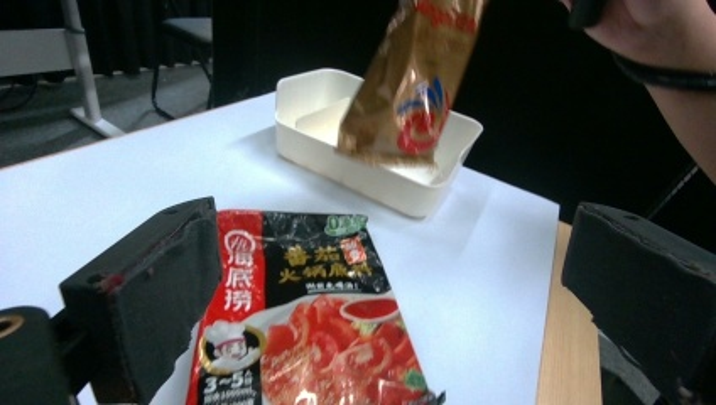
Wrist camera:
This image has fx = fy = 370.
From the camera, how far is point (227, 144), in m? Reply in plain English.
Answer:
The camera is separated from point (227, 144) by 0.472 m.
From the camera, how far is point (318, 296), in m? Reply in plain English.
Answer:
The camera is separated from point (318, 296) by 0.266 m.
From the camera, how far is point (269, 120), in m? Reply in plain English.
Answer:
The camera is separated from point (269, 120) by 0.557 m.
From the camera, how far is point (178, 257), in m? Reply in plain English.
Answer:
The camera is separated from point (178, 257) by 0.072 m.
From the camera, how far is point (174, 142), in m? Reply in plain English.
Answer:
The camera is separated from point (174, 142) by 0.451 m.
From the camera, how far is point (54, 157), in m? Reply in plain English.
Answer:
The camera is separated from point (54, 157) by 0.378 m.
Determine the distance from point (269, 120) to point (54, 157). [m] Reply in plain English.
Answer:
Straight-line distance, point (269, 120) to point (54, 157): 0.266 m.
